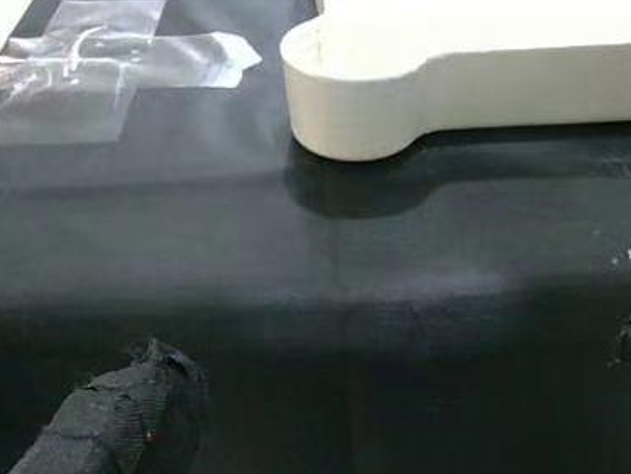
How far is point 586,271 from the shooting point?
0.676ft

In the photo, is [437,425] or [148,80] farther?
[148,80]

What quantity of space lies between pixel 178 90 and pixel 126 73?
0.031 meters

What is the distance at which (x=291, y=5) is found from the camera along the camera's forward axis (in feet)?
1.273

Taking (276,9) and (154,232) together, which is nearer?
(154,232)

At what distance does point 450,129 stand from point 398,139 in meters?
0.029

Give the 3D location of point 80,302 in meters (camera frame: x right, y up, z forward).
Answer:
(-0.069, -0.020, 0.209)

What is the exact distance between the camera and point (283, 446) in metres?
0.222

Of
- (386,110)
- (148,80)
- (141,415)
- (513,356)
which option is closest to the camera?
(141,415)

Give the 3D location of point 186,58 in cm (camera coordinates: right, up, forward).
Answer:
(-6.0, 8.4, 33.8)

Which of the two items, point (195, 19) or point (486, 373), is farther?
point (195, 19)

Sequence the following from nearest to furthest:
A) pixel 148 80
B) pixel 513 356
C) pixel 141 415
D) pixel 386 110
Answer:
1. pixel 141 415
2. pixel 513 356
3. pixel 386 110
4. pixel 148 80

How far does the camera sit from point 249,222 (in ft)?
0.776

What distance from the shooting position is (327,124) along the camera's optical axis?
10.18 inches

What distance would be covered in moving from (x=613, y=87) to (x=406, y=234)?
0.365 ft

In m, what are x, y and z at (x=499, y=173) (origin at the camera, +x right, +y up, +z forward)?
(0.068, 0.023, 0.251)

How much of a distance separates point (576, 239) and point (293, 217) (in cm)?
9.5

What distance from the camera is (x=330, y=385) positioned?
0.212 metres

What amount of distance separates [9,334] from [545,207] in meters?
0.175

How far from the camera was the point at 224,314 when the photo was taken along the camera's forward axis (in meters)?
0.206

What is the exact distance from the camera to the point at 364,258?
0.717 feet

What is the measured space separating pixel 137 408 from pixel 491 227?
16.6cm

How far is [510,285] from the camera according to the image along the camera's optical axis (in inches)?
8.11
